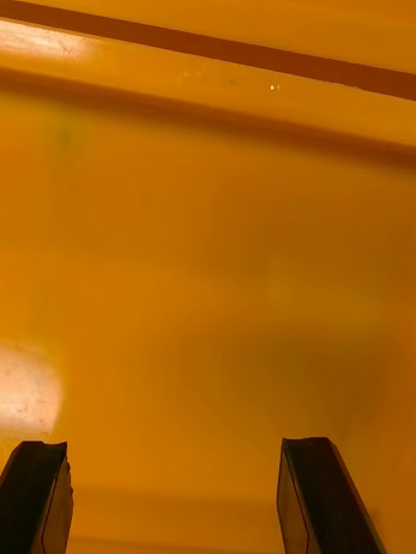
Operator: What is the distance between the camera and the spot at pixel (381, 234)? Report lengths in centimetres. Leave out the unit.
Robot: 25.3
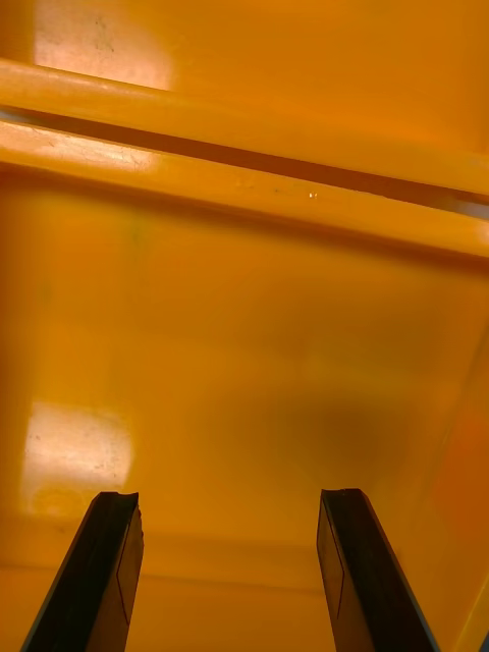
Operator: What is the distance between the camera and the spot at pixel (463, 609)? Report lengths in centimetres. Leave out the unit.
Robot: 24.7
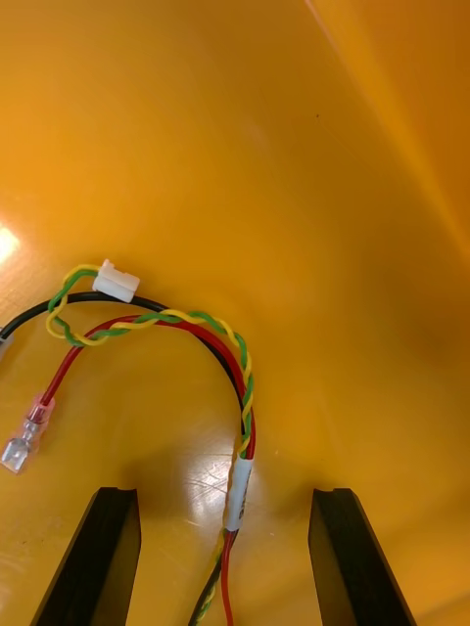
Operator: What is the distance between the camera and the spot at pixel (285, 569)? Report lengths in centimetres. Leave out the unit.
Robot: 11.8
